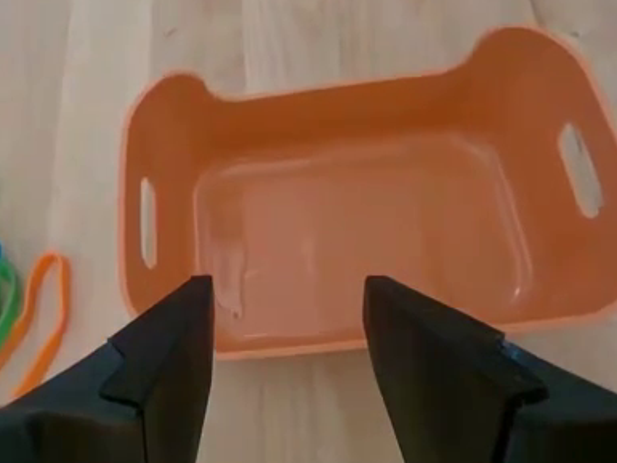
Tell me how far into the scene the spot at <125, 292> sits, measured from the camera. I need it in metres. around 0.152 m
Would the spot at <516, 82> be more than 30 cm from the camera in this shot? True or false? false
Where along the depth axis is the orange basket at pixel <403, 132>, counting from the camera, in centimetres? around 22.6 cm
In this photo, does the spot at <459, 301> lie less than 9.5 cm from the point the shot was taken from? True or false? false
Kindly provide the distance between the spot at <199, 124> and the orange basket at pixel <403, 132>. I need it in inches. around 3.4 in
